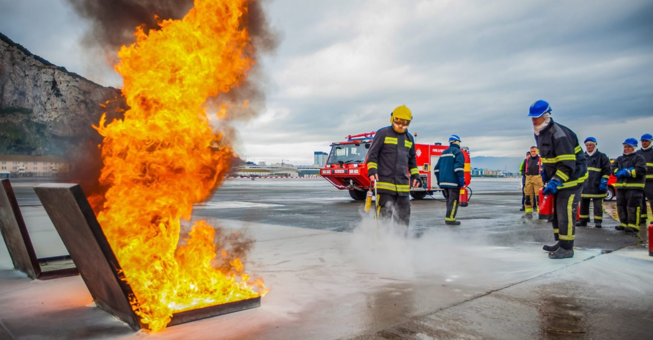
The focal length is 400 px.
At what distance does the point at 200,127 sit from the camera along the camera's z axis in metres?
3.18

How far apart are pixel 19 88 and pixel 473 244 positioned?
27976 millimetres

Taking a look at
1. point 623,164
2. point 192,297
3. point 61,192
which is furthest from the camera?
point 623,164

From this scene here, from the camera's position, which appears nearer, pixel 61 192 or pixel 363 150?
pixel 61 192

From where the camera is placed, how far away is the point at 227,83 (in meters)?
3.50

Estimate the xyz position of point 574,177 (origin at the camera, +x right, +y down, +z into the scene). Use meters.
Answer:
(3.12, 0.10, 5.08)

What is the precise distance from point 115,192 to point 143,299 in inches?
31.8

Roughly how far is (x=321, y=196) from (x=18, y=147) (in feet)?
95.3

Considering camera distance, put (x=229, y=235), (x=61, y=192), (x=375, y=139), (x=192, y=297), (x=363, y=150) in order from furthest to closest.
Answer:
(x=363, y=150) → (x=229, y=235) → (x=375, y=139) → (x=192, y=297) → (x=61, y=192)

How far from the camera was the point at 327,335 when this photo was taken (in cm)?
256

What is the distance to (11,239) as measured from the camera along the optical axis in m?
4.29

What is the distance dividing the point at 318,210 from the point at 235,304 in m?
8.80

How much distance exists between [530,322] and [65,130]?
6.82 metres

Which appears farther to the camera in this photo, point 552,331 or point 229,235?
point 229,235

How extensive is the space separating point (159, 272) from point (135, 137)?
0.99m

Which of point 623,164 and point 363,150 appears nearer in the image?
point 623,164

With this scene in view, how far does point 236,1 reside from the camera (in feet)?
11.6

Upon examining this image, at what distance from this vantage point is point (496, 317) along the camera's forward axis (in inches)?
114

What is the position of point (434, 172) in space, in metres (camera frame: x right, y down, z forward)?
(2.35, 0.06, 8.77)

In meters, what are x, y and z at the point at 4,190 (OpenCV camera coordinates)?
(-3.07, 0.20, 3.85)

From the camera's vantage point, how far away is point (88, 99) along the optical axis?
4.49 metres

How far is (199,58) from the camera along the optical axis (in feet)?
10.7

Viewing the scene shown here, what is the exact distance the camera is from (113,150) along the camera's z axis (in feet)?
9.74
